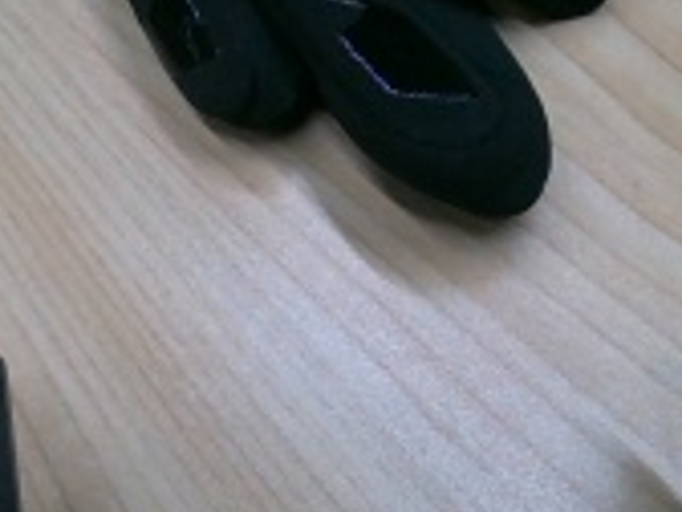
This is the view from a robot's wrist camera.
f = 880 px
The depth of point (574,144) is 13.8 centimeters.
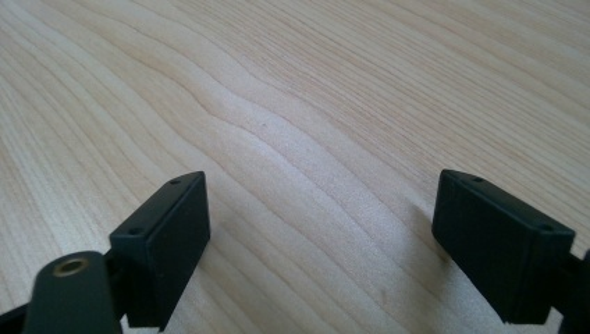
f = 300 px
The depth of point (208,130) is 12.4 centimeters.
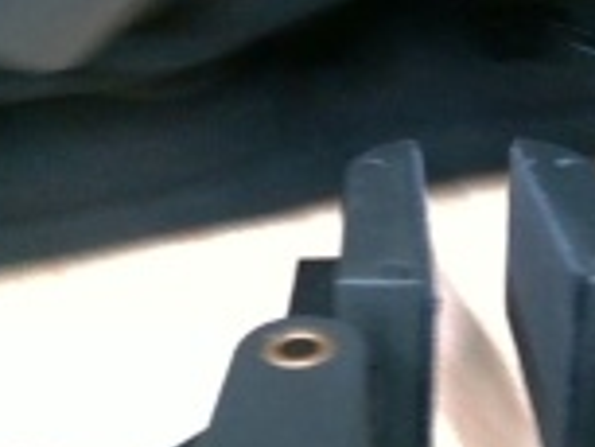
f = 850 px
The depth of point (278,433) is 6.2 centimeters.
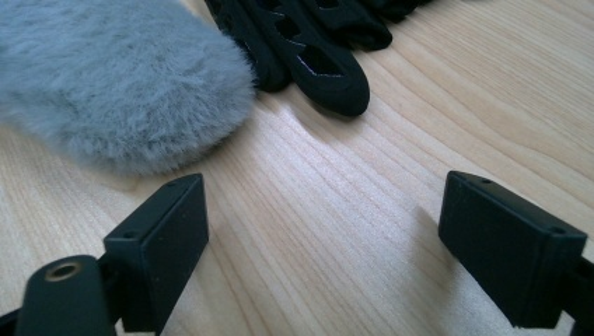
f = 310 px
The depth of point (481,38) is 15.2 centimeters.
